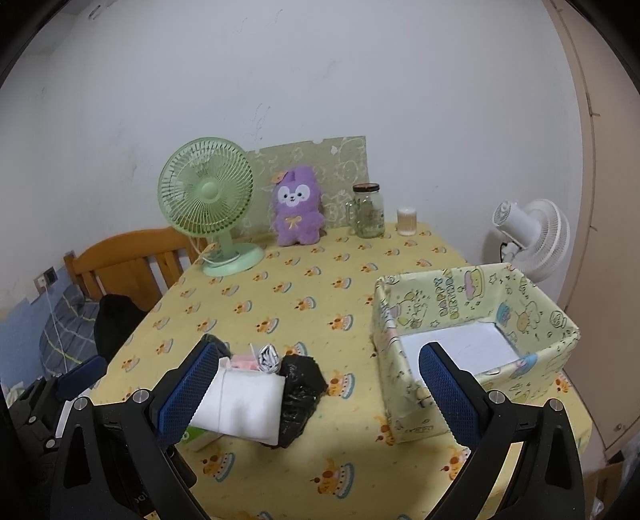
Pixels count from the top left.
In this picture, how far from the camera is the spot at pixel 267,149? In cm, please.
65.3
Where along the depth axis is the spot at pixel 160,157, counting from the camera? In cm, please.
64.2
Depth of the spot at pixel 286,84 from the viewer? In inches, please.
21.8
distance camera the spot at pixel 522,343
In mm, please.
216
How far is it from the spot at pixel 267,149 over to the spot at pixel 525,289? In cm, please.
70.5
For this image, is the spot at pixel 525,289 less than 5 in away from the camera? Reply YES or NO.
NO
